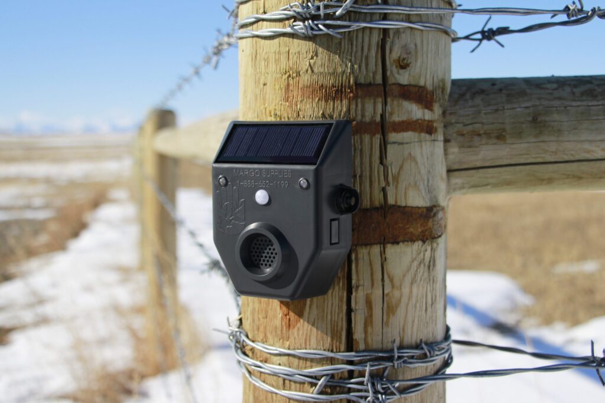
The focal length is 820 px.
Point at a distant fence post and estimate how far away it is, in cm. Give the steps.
Pixel: (158, 240)
Edge pixels: (152, 111), (161, 369)
Size in the image = sqrt((161 - 152)^2 + (369 - 111)^2) = 258 px
True size: about 105.0 cm
Depth = focal length * true size / size in the image = 820 * 105.0 / 258 = 333.7 cm
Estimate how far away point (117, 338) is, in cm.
361.4
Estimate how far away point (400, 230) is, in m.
1.10
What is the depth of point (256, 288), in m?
1.08
